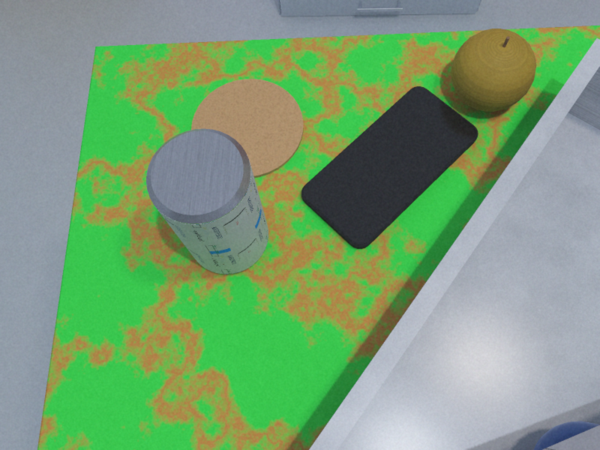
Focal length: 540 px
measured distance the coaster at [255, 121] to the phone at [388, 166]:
12.6 centimetres
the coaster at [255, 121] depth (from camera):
48.2 centimetres
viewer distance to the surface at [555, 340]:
40.4 centimetres
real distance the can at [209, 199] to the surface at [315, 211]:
13.8 centimetres
